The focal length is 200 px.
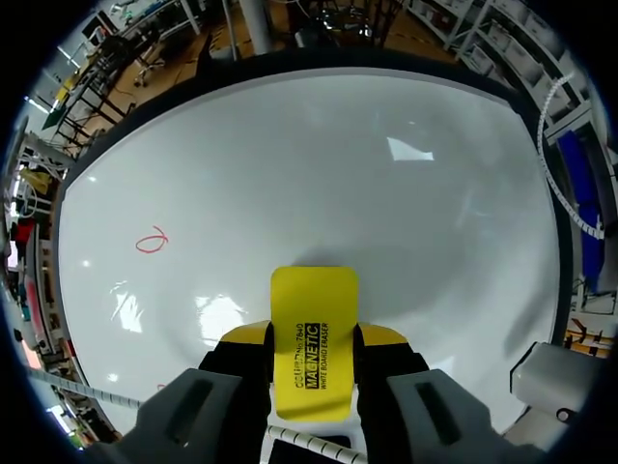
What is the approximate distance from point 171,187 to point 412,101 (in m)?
0.241

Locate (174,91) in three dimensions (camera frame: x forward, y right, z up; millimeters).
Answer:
(165, -180, 187)

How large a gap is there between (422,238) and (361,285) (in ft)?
0.190

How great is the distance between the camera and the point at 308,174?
14.4cm

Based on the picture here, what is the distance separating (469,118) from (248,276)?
27.2cm

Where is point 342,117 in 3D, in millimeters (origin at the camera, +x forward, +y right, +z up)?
(149, 24, 99)

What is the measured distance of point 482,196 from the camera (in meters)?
0.138

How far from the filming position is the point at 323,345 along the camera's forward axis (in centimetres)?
8.9

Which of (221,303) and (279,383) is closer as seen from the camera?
(279,383)

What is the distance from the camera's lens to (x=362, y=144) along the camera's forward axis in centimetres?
14.5

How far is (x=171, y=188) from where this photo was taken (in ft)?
0.483

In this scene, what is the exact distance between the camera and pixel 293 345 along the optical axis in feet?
0.293

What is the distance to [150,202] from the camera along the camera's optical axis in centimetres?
14.7

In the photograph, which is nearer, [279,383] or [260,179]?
[279,383]

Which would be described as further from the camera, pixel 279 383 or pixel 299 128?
pixel 299 128

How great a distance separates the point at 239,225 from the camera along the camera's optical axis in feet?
0.463

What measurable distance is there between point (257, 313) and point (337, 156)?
0.130 m

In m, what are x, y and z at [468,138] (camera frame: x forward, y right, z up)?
(0.144, 0.158, 0.099)

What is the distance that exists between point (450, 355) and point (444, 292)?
6.1cm

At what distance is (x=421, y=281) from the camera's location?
133 mm

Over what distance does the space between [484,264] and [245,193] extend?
209 millimetres
